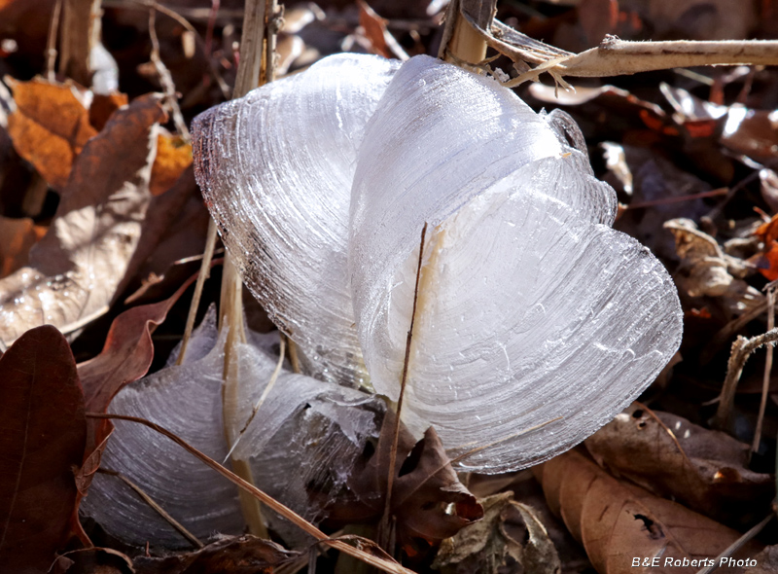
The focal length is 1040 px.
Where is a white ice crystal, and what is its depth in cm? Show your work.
Position in the image: (481, 266)
Endpoints: (221, 106), (641, 390)
Size in pixels = sqrt((641 - 221)**2 + (390 - 106)**2) = 507 px
Physical size ~ 9.3 cm
Distance = focal length * physical size / size in pixels = 1040 * 9.3 / 507 = 19.1 cm
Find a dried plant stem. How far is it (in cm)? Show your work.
Position in the image: (396, 430)
Endpoints: (384, 547), (425, 223)
Size in pixels = sqrt((425 - 384)**2 + (547 - 223)**2) = 327 px
Physical size ~ 6.3 cm
Distance = focal length * physical size / size in pixels = 1040 * 6.3 / 327 = 20.0 cm
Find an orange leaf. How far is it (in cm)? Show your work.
Position in the image: (49, 127)
Endpoints: (36, 79), (64, 186)
Size in pixels = sqrt((64 - 36)**2 + (186 - 79)**2) = 111 px
Physical size ~ 3.0 cm
Distance = focal length * physical size / size in pixels = 1040 * 3.0 / 111 = 28.1 cm
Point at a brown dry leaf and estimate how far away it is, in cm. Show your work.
Position in the image: (682, 461)
Endpoints: (596, 432), (771, 496)
Size in pixels = sqrt((771 - 596)**2 + (496 - 432)**2) = 186 px
Physical size ~ 3.9 cm
Distance = focal length * physical size / size in pixels = 1040 * 3.9 / 186 = 21.8 cm
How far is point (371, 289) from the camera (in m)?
0.180
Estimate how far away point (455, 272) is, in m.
0.192
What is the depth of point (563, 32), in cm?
34.4
